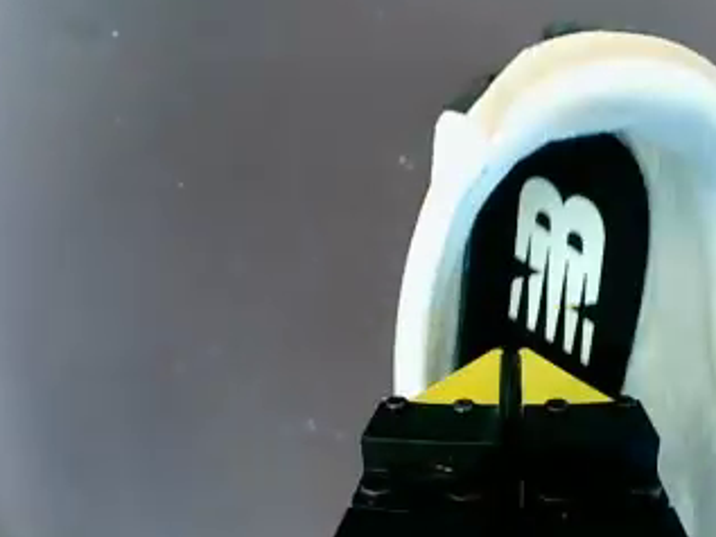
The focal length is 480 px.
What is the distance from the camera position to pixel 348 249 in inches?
7.70

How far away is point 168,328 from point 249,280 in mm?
59

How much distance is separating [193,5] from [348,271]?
15.2cm

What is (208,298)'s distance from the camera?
219 millimetres

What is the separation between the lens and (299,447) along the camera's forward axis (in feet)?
0.72

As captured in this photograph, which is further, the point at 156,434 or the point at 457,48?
the point at 156,434

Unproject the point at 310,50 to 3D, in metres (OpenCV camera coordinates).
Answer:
(-0.025, -0.090, 0.189)

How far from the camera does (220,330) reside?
220 mm

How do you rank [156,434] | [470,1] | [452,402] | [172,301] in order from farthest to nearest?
[156,434]
[172,301]
[470,1]
[452,402]

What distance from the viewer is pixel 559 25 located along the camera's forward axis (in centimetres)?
15.9

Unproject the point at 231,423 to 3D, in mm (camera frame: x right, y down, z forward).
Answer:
(-68, 78, 228)

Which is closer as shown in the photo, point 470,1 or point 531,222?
point 531,222

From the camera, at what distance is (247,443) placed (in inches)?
8.96

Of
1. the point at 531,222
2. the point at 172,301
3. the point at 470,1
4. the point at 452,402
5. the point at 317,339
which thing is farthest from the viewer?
the point at 172,301

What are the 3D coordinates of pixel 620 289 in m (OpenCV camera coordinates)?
(0.077, 0.009, 0.127)

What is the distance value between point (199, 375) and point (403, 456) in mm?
174

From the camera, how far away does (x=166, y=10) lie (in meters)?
0.21

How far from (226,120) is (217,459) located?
0.554ft

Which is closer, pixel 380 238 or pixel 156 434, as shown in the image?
pixel 380 238

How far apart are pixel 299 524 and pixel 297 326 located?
4.50 inches

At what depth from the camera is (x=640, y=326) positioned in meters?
0.12

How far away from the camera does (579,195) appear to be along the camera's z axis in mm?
124

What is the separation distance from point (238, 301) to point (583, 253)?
0.15 m
